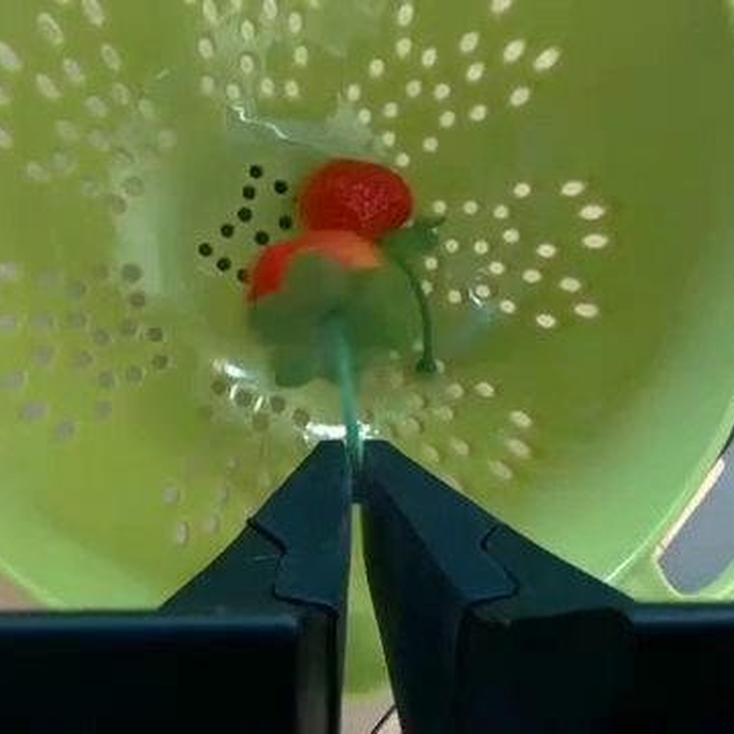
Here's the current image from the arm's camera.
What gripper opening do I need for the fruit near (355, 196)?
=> About 0.7 inches.
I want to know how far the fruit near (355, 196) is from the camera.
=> Roughly 6.0 inches.
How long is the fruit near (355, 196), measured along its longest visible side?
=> around 1.1 inches
